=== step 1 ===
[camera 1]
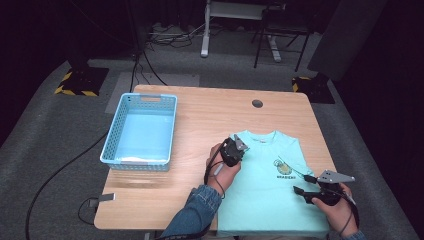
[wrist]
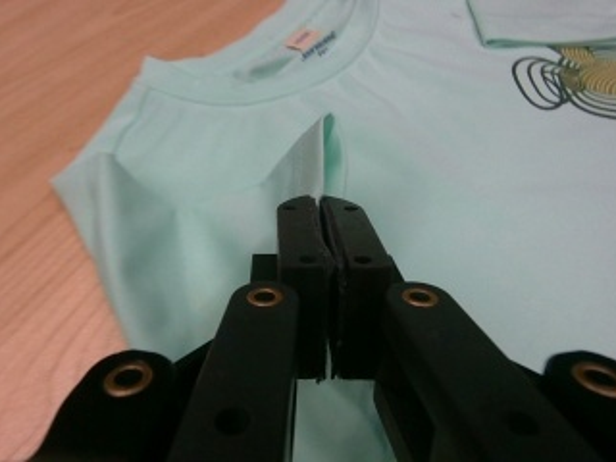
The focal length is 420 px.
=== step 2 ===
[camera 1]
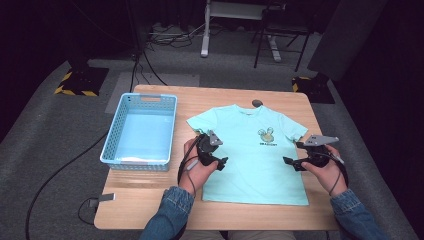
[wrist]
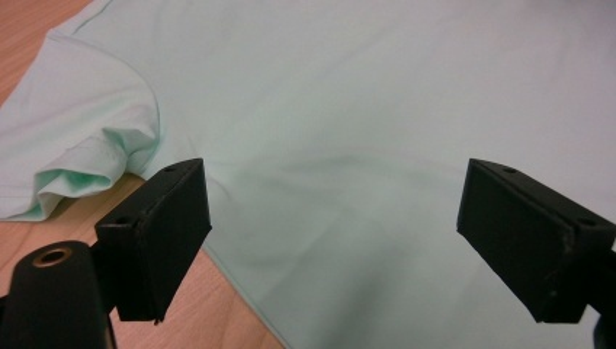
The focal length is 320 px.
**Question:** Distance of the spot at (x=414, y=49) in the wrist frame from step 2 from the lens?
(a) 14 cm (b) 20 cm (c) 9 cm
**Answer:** b

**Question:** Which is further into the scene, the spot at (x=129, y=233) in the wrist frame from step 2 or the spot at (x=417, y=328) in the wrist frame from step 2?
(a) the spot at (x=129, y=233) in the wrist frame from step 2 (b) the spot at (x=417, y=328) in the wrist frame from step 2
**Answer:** b

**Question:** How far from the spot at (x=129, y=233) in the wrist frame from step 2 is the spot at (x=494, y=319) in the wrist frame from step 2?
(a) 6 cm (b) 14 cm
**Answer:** b

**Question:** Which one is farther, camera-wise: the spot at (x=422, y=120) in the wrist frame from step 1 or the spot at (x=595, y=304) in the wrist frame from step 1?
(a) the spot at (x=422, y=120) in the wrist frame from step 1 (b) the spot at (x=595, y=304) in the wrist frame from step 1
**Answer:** a

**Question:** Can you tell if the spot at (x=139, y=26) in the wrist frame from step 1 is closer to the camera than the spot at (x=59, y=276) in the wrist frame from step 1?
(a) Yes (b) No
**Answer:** b

